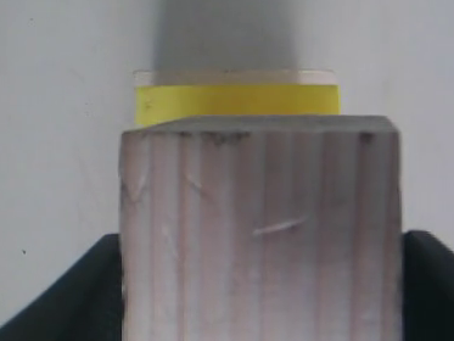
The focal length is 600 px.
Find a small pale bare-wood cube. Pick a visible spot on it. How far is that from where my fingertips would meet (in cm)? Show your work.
Where the fingertips would meet: pixel (266, 279), depth ~ 12.0 cm
Small pale bare-wood cube: pixel (262, 232), depth ~ 10.0 cm
Ahead = object depth - fingertip depth = 10.0 - 12.0 = -2.0 cm
Right of the fingertips ~ -0.1 cm
Down from the fingertips ~ -1.3 cm
Distance = sqrt(ahead**2 + right**2 + down**2) = sqrt((-2.0)**2 + (-0.1)**2 + (-1.3)**2) = 2.4 cm
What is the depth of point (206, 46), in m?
0.32
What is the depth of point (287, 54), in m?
0.32
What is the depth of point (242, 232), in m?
0.10
